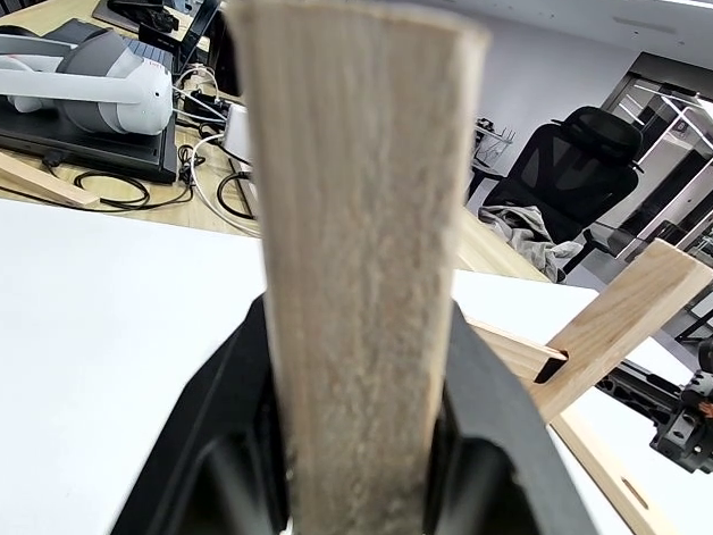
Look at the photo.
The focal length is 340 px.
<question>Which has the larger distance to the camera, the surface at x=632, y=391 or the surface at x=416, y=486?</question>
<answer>The surface at x=632, y=391 is more distant.</answer>
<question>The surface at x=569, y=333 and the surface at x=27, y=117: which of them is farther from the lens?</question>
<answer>My answer is the surface at x=27, y=117.</answer>
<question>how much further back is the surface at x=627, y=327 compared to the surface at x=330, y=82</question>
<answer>That's about 19.3 cm.</answer>
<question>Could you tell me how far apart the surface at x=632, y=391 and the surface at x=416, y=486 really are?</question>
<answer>Best guess: 31.3 cm.</answer>
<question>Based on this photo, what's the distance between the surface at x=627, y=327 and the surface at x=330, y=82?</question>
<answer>Around 27.7 cm.</answer>
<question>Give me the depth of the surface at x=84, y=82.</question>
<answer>I'd say 38.1 cm.</answer>
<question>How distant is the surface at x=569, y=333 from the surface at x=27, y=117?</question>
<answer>They're about 61.0 cm apart.</answer>
